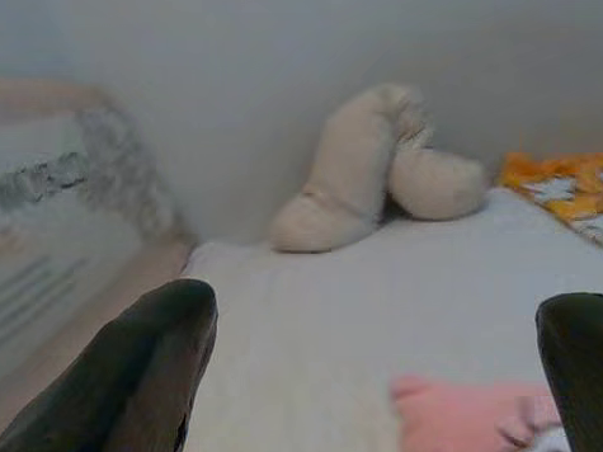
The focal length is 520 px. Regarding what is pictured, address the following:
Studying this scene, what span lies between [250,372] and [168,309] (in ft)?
2.112

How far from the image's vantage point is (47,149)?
1017 millimetres

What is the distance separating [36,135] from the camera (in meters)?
1.006

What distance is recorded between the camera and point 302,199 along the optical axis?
46.78 inches

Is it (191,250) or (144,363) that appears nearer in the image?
(144,363)

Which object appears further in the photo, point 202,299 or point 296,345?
point 296,345

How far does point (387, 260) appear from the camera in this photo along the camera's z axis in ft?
3.156

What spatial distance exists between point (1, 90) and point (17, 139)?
0.310ft

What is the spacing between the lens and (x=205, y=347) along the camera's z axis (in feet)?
0.331

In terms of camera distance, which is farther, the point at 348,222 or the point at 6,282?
the point at 348,222

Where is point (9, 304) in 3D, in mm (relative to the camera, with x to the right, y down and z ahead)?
(-436, 118, 792)

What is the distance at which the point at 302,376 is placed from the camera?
2.159ft

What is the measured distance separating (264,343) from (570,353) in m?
0.713

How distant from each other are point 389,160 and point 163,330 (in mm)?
1096

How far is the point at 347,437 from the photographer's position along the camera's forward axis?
1.705ft

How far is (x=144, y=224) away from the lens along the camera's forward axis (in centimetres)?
126.3

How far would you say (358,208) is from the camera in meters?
1.150

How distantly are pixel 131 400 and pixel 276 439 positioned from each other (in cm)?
52.2

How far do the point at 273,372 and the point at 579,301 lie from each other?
631 mm

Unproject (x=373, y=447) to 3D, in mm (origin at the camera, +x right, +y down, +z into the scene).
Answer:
(71, 219, 494)

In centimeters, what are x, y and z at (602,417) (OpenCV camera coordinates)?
(4.5, 2.9, 7.4)

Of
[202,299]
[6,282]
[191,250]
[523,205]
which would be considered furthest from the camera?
[191,250]

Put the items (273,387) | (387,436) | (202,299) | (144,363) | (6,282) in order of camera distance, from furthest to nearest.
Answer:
1. (6,282)
2. (273,387)
3. (387,436)
4. (202,299)
5. (144,363)
